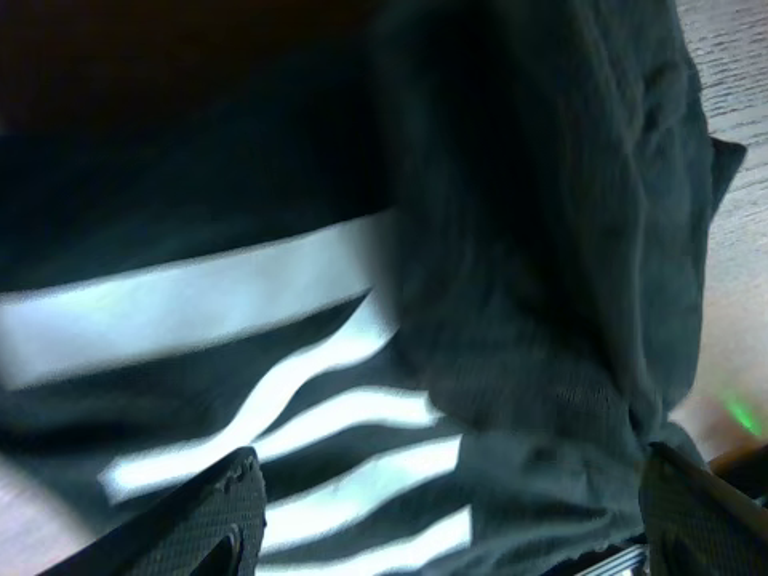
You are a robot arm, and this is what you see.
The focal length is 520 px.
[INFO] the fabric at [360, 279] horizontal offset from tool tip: 2 centimetres left
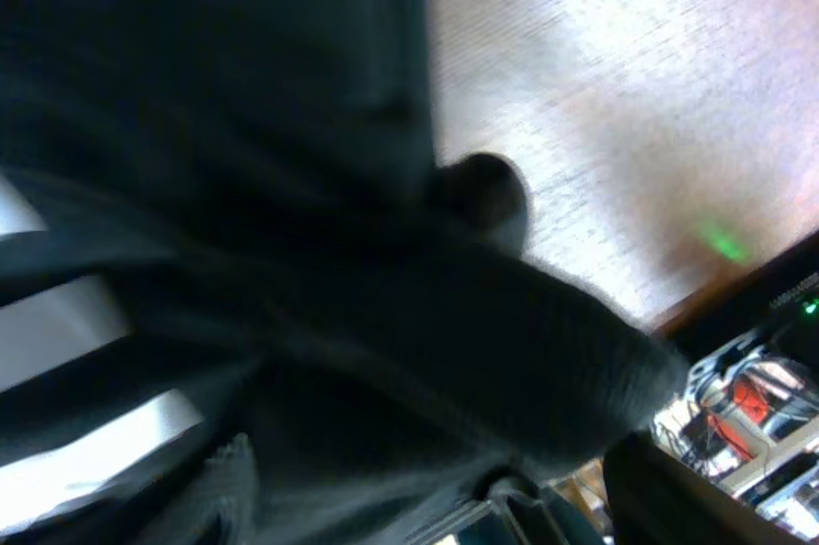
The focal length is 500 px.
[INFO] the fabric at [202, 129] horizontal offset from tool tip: 6 centimetres left
